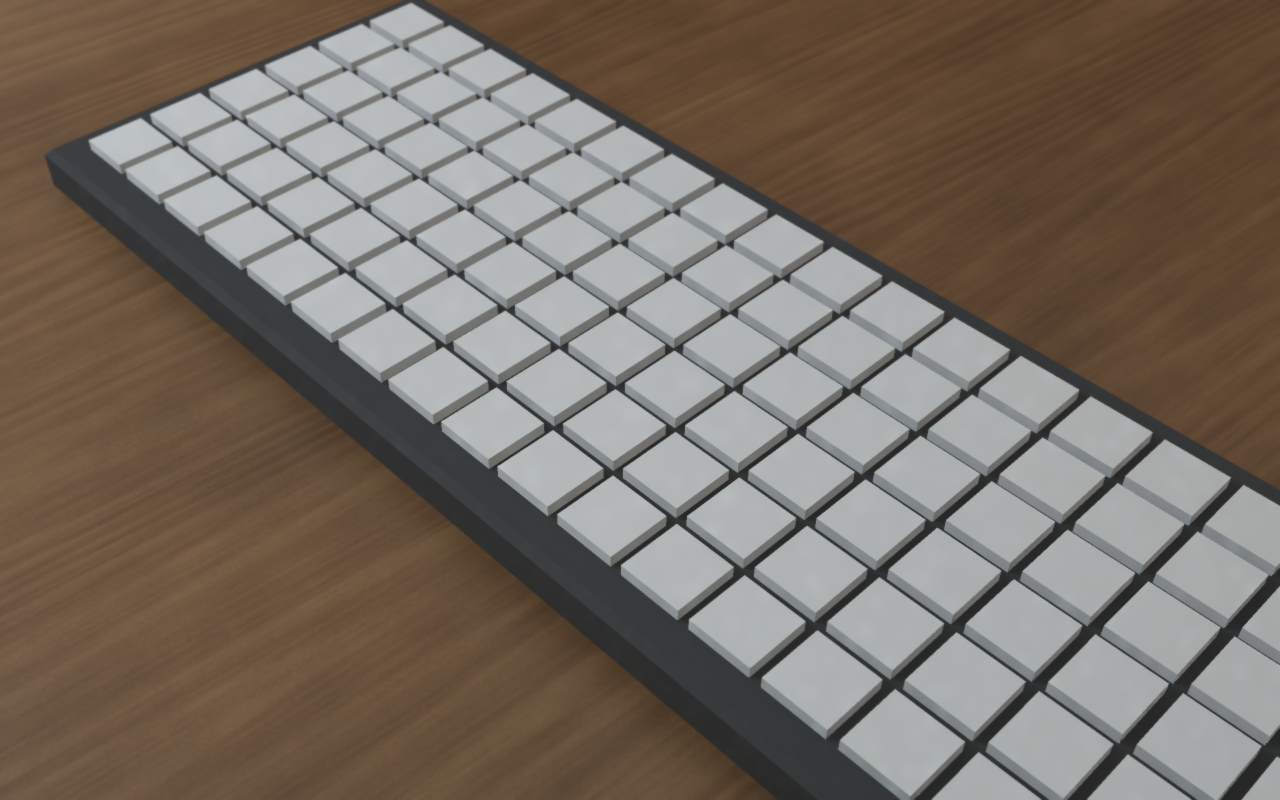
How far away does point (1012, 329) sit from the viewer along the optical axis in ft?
1.234

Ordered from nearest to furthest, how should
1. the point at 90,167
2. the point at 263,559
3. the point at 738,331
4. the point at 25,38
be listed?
the point at 263,559, the point at 738,331, the point at 90,167, the point at 25,38

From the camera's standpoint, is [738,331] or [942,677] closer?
[942,677]

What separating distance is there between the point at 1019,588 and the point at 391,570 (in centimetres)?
13.1

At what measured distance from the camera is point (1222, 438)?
34.9 centimetres

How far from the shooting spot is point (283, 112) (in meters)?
0.414

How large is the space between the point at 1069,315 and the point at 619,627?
16.1 centimetres

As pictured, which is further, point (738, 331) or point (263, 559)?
point (738, 331)

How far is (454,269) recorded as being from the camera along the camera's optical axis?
368mm

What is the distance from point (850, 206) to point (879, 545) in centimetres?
14.1

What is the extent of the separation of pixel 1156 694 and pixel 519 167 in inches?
8.35

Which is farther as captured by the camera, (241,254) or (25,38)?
(25,38)

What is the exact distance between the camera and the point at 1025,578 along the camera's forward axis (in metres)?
0.296

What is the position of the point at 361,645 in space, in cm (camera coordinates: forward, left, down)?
(30.2, 5.7, 5.0)

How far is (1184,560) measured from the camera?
0.299 meters

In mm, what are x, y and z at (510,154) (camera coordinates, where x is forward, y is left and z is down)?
(400, 35, -67)

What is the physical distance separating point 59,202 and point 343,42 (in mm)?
95

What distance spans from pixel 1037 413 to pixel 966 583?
0.054m

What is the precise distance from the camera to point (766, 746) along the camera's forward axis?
0.270 m

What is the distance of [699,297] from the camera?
14.06 inches

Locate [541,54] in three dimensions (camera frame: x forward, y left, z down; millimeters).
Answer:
(471, 31, -110)

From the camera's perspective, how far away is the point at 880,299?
35.8 centimetres

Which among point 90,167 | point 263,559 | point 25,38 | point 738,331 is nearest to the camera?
point 263,559
